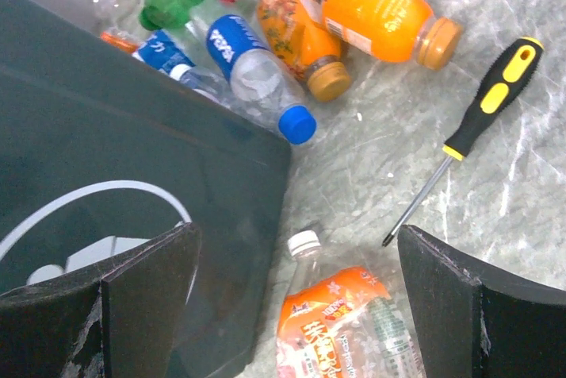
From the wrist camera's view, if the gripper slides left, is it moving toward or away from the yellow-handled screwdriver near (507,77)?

away from

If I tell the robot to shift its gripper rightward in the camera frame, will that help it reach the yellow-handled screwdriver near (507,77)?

yes

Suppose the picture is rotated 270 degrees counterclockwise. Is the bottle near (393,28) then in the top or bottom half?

bottom

